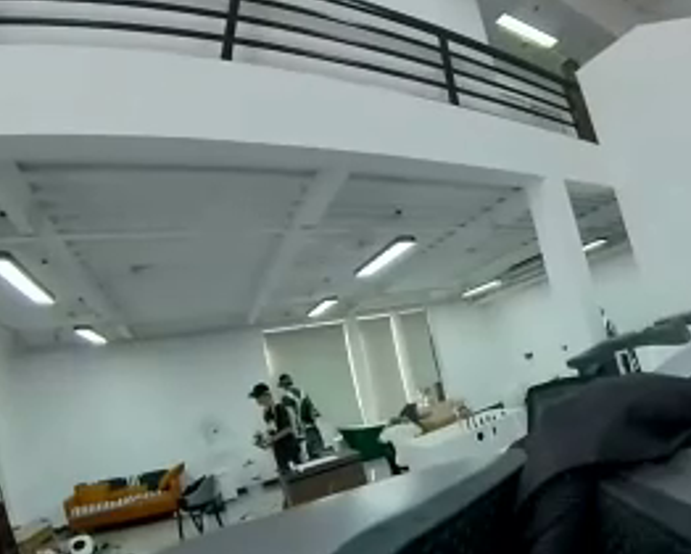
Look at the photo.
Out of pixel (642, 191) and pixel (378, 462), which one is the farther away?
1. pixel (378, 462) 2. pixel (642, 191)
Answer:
1
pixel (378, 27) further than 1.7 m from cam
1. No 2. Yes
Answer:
2
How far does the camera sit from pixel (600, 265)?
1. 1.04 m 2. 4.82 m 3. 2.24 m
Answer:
2
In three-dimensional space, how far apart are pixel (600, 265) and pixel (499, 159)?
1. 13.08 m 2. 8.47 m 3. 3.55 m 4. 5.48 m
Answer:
3
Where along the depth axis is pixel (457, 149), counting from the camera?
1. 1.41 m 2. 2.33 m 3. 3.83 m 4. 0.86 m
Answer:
2
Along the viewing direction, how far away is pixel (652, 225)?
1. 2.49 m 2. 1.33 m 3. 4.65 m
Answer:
1
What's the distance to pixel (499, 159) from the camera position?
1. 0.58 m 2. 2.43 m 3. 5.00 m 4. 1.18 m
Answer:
2
